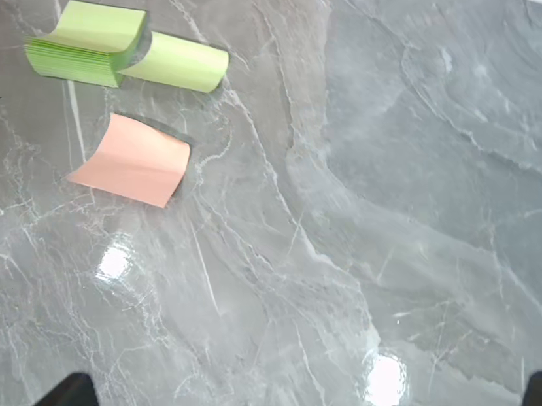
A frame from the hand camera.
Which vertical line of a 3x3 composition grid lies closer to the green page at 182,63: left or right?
Left

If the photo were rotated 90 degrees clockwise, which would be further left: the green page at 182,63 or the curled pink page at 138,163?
The curled pink page

